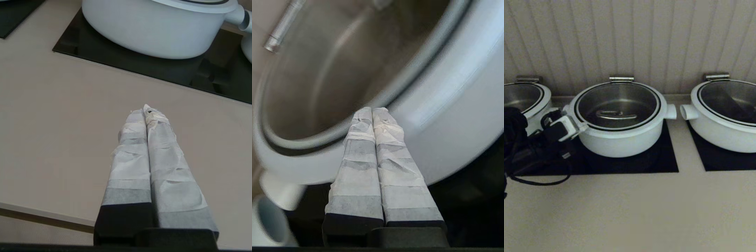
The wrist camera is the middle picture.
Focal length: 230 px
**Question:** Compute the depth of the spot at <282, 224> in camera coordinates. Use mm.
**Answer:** 265 millimetres

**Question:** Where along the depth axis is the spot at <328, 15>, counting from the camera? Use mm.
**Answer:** 352 millimetres

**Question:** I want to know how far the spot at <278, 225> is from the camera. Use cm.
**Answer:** 26.2 centimetres

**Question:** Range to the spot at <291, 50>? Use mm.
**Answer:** 337 millimetres

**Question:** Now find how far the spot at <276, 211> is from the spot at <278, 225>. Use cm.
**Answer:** 1.9 centimetres

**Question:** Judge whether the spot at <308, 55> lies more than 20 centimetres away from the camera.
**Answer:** yep

